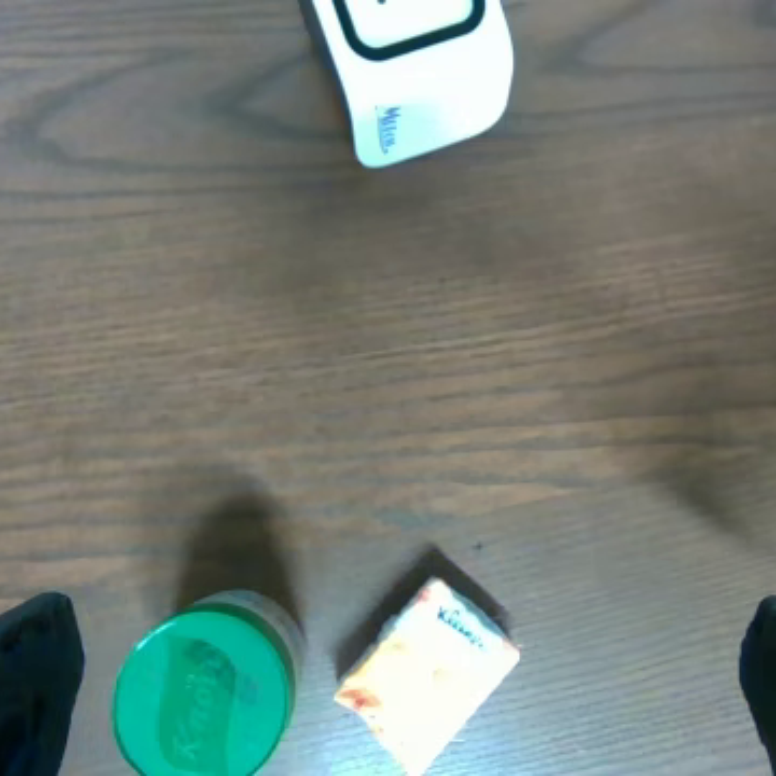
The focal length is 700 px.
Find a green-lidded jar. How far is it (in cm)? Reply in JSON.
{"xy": [212, 669], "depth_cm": 25.8}
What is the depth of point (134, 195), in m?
0.378
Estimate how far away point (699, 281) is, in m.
0.392
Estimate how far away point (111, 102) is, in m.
0.387
